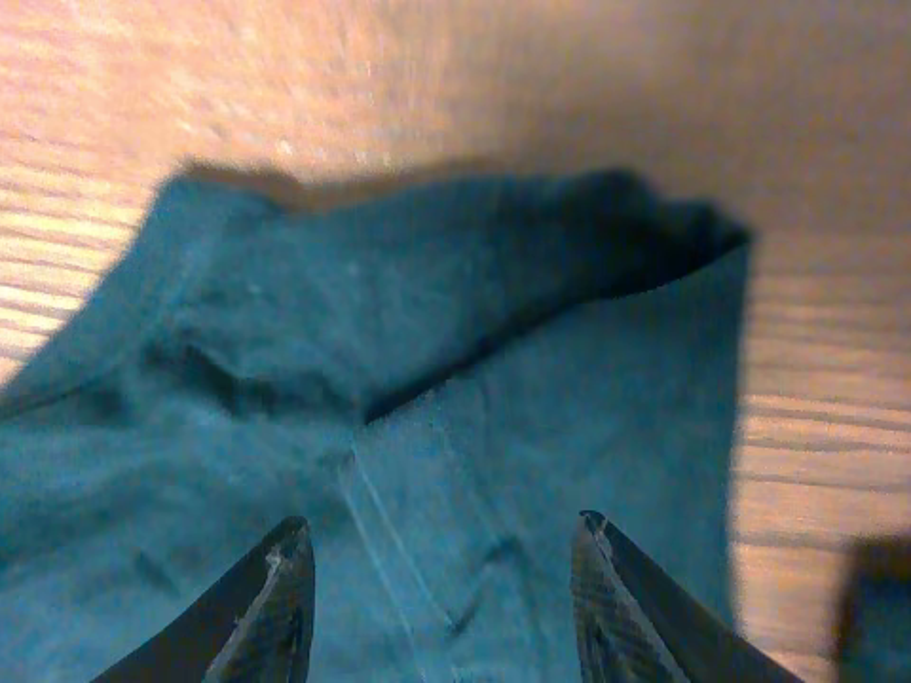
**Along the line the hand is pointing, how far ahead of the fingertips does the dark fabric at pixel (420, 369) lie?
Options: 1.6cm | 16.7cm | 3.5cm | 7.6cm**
7.6cm

